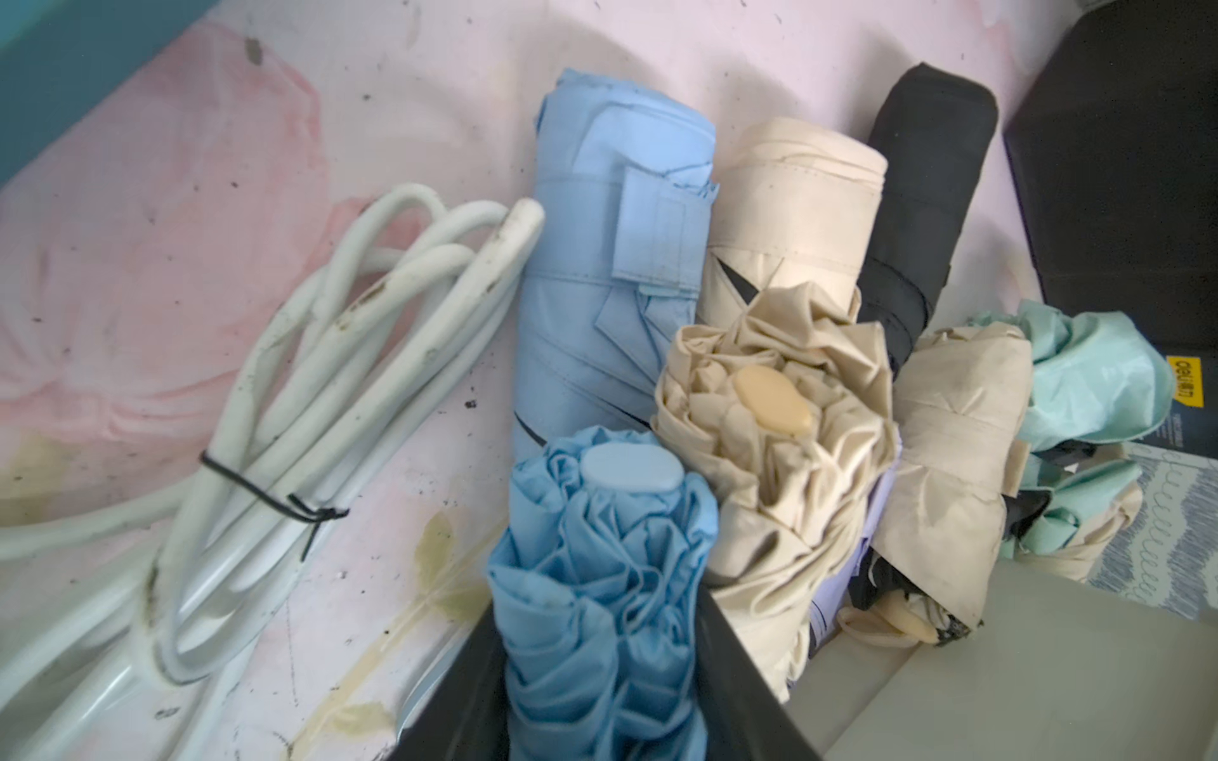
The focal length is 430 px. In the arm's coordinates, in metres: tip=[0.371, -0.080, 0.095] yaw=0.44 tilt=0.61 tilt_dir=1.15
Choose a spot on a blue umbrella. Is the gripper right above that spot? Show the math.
Blue umbrella: pixel (594, 580)
Spot straight below the gripper: (600, 611)
Gap right in the image: about -0.012 m
Gap up in the image: about 0.020 m
Image right, in the arm's axes = (cos(yaw), sin(yaw)) = (cos(0.44), sin(0.44)) = (0.905, 0.426)
Image up, in the arm's axes = (-sin(yaw), cos(yaw)) = (-0.426, 0.905)
Move = gap right * image right + gap up * image up = -0.012 * (0.905, 0.426) + 0.020 * (-0.426, 0.905) = (-0.019, 0.013) m
New position = tip + move = (0.371, -0.080) + (-0.019, 0.013) = (0.352, -0.067) m
Distance to move = sqrt((-0.019)^2 + 0.013^2) = 0.023 m
Lined up (within 0.02 m)? 0.023 >= 0.02, so no
